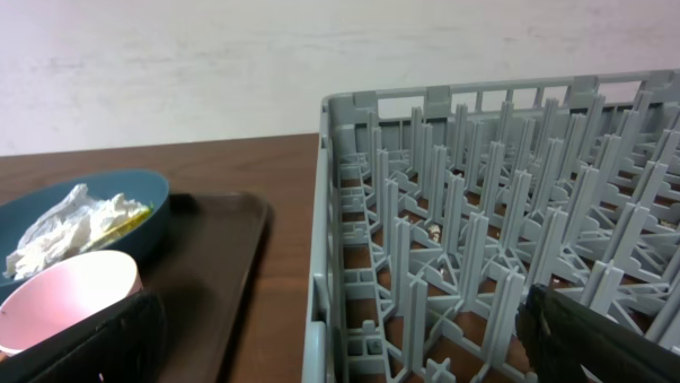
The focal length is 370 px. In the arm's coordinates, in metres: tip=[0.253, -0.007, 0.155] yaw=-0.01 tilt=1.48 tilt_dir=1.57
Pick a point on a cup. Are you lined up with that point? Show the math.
Cup: pixel (62, 299)
Spot straight below the gripper: below the picture
Error right in the picture ≈ -0.194 m
Error up in the picture ≈ 0.107 m
Picture right, in the arm's axes = (cos(yaw), sin(yaw)) = (cos(-0.01), sin(-0.01)) = (1.000, -0.010)
Picture up, in the arm's axes = (-sin(yaw), cos(yaw)) = (0.010, 1.000)
Move = error right × picture right + error up × picture up = -0.194 × (1.000, -0.010) + 0.107 × (0.010, 1.000) = (-0.193, 0.109) m
Target = tip + move = (0.253, -0.007) + (-0.193, 0.109) = (0.060, 0.102) m
Length of the move = √((-0.193)² + 0.109²) = 0.222 m
Lined up (within 0.02 m)? 0.222 ≥ 0.02, so no
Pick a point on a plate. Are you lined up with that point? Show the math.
Plate: pixel (148, 198)
Spot straight below the gripper: below the picture
Error right in the picture ≈ -0.230 m
Error up in the picture ≈ 0.290 m
Picture right, in the arm's axes = (cos(yaw), sin(yaw)) = (cos(-0.01), sin(-0.01)) = (1.000, -0.010)
Picture up, in the arm's axes = (-sin(yaw), cos(yaw)) = (0.010, 1.000)
Move = error right × picture right + error up × picture up = -0.230 × (1.000, -0.010) + 0.290 × (0.010, 1.000) = (-0.227, 0.292) m
Target = tip + move = (0.253, -0.007) + (-0.227, 0.292) = (0.026, 0.285) m
Length of the move = √((-0.227)² + 0.292²) = 0.370 m
Lined up (within 0.02 m)? 0.370 ≥ 0.02, so no
